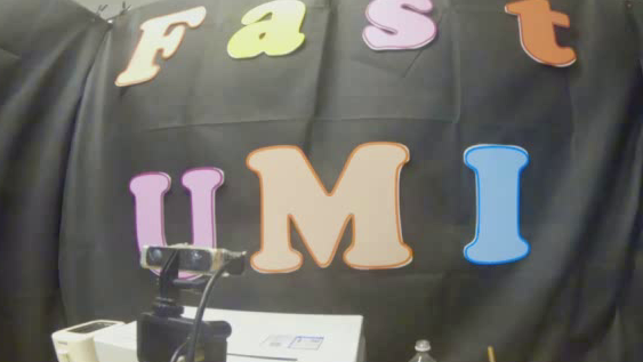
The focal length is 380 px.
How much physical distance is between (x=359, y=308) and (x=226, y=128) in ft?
1.891

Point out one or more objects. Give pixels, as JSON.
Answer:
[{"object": "small appliance", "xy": [77, 354]}]

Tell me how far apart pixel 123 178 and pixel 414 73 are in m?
0.812

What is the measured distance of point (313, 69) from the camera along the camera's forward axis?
88.0cm

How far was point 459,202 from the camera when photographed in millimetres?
773

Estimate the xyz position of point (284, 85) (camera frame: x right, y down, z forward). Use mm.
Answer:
(-99, -271, 885)

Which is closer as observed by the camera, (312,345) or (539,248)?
(312,345)

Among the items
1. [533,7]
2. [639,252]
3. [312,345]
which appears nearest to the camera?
[312,345]

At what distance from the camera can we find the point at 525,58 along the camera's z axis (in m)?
0.804

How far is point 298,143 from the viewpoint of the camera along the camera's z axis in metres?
0.839

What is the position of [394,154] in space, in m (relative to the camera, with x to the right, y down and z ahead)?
(0.158, -0.067, 0.791)

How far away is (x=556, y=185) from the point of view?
2.432ft

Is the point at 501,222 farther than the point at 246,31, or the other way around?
the point at 246,31

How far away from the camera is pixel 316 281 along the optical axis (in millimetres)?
764

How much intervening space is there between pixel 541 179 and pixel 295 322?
662mm

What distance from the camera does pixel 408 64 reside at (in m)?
0.851

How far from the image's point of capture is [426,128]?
31.90 inches

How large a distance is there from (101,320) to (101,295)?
0.273 ft
